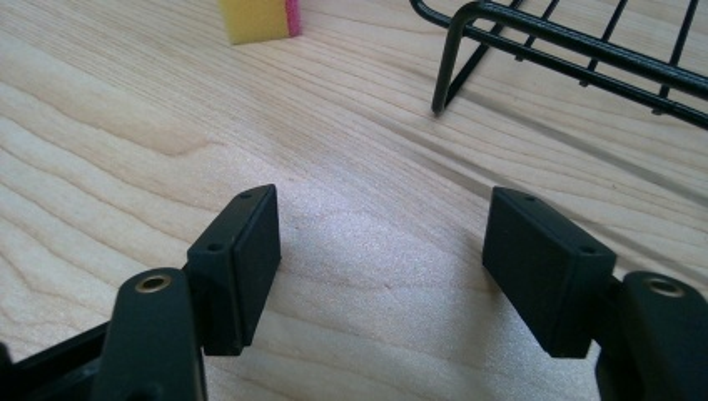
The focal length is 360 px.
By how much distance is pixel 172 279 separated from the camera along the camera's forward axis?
62 mm

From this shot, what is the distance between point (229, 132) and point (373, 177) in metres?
0.05

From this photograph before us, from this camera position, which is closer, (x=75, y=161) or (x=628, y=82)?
(x=75, y=161)

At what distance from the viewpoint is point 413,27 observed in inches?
6.22

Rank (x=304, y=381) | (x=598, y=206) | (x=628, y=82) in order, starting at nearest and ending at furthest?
1. (x=304, y=381)
2. (x=598, y=206)
3. (x=628, y=82)

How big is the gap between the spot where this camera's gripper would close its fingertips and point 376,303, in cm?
2.5

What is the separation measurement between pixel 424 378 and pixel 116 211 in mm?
104

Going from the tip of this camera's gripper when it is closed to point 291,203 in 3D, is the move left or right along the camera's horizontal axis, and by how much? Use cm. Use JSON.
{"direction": "left", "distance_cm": 2.8}

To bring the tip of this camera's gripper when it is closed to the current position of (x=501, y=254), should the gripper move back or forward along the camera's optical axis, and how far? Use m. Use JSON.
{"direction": "back", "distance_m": 0.028}

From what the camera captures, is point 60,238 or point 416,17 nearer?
point 60,238

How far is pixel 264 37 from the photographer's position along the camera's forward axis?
151 millimetres

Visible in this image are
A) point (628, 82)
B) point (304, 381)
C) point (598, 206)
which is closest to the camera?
point (304, 381)

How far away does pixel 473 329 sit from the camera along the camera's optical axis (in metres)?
0.10

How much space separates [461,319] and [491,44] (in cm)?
7.6

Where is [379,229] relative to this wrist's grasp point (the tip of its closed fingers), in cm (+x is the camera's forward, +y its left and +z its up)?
(-0.2, 0.1, -0.2)

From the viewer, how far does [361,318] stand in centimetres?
9.8

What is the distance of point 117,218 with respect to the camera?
0.368ft

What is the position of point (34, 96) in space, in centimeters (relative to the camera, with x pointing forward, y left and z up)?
(13.7, 12.2, 4.0)

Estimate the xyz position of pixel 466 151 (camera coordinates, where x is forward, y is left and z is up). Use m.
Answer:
(0.126, -0.039, 0.017)

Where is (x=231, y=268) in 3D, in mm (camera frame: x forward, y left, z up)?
(64, 22, -12)

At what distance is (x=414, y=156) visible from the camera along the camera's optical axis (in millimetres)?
124

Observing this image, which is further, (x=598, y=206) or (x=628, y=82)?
(x=628, y=82)

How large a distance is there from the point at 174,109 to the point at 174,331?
4.17 inches

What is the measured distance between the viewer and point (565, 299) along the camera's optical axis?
65 mm

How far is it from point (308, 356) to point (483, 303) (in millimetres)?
50

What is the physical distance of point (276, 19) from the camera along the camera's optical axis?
14.4 cm

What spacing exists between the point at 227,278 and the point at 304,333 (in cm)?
4.0
